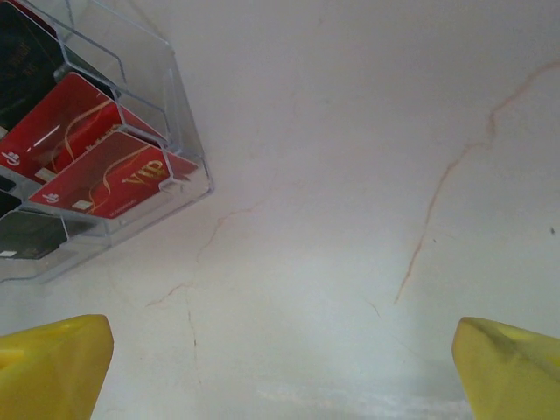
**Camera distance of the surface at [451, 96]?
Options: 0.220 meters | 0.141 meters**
0.141 meters

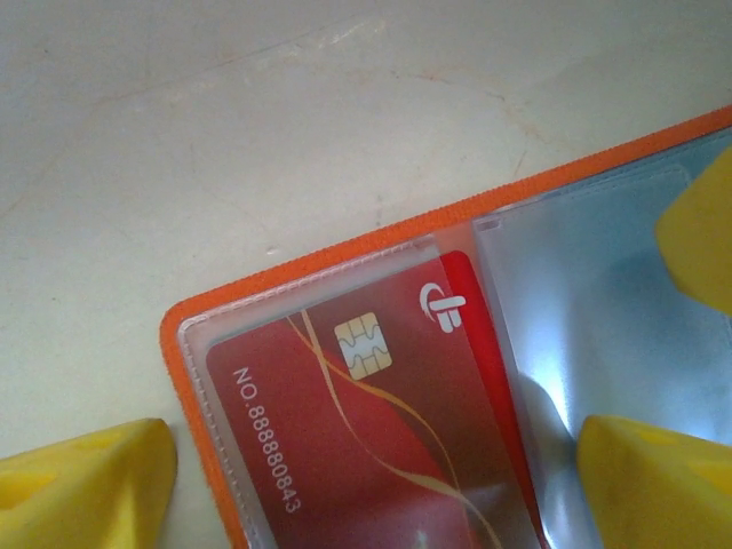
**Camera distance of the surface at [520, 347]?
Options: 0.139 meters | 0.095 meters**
0.095 meters

